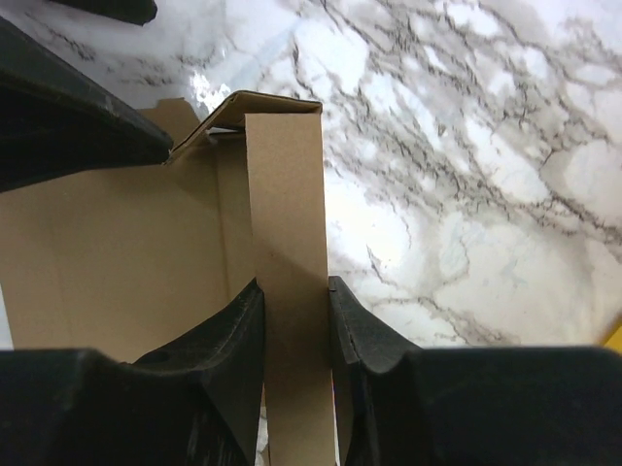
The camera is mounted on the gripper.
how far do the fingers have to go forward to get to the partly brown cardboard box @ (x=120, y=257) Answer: 0.032 meters
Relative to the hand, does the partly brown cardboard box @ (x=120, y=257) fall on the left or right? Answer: Left
